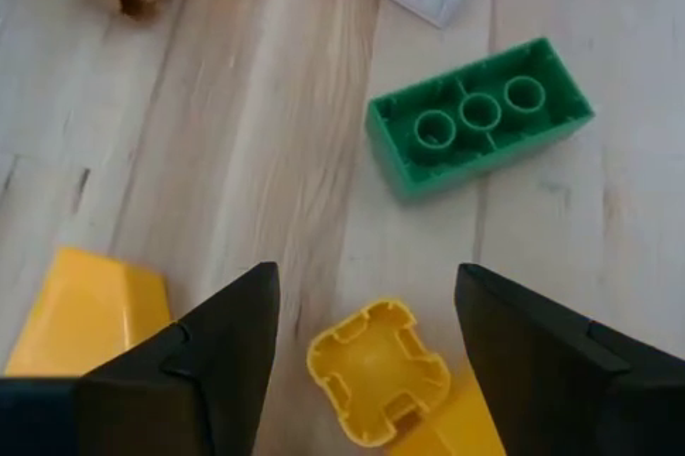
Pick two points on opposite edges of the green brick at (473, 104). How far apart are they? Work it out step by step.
Real size ~ 3.4 cm
Edges: (460, 68), (496, 167)
Size in pixels = sqrt((496 - 460)**2 + (167 - 68)**2) = 105 px
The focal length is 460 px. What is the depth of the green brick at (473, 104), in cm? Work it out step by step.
Distance from the camera = focal length * real size / size in pixels = 460 * 3.4 / 105 = 14.9 cm
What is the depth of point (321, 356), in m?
0.14
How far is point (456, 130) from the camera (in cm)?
14.4
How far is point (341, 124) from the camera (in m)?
0.17
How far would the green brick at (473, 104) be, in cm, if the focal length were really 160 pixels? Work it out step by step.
Distance from the camera = focal length * real size / size in pixels = 160 * 3.4 / 105 = 5.2 cm
